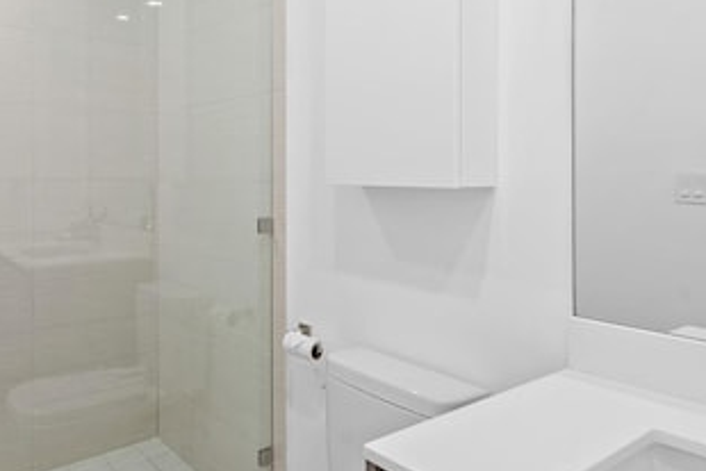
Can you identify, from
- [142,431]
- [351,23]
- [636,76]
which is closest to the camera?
[636,76]

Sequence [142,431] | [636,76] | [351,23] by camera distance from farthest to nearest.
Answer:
[142,431] → [351,23] → [636,76]

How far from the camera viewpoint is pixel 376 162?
1392mm

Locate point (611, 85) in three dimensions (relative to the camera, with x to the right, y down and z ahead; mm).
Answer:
(454, -286, 1198)

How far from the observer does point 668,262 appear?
47.0 inches

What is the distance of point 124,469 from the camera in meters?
1.67

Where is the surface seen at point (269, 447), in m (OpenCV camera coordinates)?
(-0.29, 0.66, 1.96)

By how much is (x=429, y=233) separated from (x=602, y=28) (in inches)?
21.8

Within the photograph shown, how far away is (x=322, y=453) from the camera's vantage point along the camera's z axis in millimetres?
1774

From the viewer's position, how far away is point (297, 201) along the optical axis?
1.82 metres

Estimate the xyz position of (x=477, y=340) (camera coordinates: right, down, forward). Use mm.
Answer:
(245, 217, 1414)

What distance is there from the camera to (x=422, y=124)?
4.28ft

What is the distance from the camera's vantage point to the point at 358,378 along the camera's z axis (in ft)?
4.75

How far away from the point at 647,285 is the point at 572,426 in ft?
1.06

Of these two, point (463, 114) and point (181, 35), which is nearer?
point (463, 114)

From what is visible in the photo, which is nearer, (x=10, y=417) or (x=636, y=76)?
(x=636, y=76)

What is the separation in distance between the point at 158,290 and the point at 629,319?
3.79ft

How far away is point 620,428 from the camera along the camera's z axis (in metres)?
1.05

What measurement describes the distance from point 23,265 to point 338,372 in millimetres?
851

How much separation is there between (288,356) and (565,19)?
1167 mm

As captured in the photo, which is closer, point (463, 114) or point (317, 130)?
point (463, 114)

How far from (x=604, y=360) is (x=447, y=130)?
1.65 ft

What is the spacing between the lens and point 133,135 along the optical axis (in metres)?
1.56
